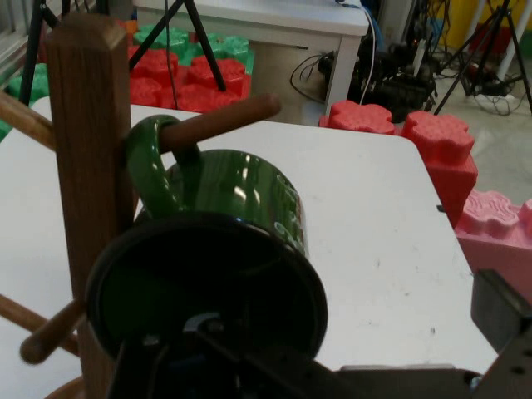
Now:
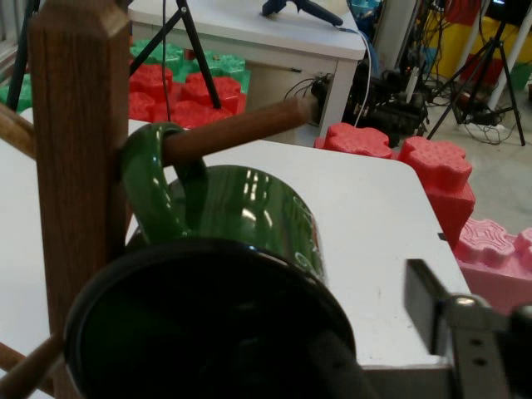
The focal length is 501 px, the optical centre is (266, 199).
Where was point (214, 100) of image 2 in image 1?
[218, 83]
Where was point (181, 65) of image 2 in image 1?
[186, 48]
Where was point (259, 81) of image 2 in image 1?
[266, 59]
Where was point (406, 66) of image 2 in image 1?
[412, 39]
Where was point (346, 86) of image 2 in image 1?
[350, 63]
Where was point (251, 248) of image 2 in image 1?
[238, 220]
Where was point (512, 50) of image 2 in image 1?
[520, 18]
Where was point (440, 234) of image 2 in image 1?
[438, 207]
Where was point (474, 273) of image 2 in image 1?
[477, 244]
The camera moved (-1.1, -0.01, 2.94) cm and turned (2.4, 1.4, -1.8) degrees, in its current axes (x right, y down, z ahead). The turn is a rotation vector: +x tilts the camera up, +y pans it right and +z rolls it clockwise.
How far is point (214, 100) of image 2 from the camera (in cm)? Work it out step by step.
In image 1: (218, 83)
Lens distortion: small
Without the rotation = (218, 83) rotated by (-2.4, -1.4, 1.8) degrees = (209, 103)
Parallax in x = 209 - 214 = -5 px, too small to triangulate
Depth ≈ 98.7 cm
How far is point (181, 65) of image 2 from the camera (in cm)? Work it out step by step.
In image 1: (186, 48)
Lens distortion: small
Without the rotation = (186, 48) rotated by (-2.4, -1.4, 1.8) degrees = (179, 67)
Parallax in x = 179 - 181 = -2 px, too small to triangulate
Depth ≈ 123.4 cm
